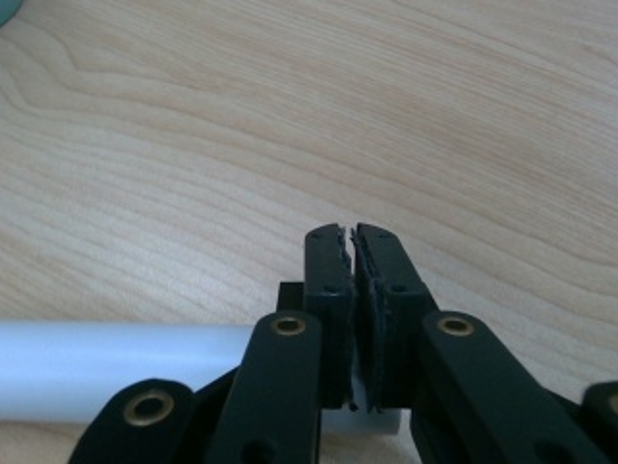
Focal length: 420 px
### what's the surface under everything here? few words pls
light wood-grain surface

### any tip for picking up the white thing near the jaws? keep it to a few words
grip across its width, stop it rolling

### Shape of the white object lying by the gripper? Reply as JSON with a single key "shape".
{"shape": "cylinder"}

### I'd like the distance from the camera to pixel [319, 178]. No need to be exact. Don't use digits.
fifteen centimetres

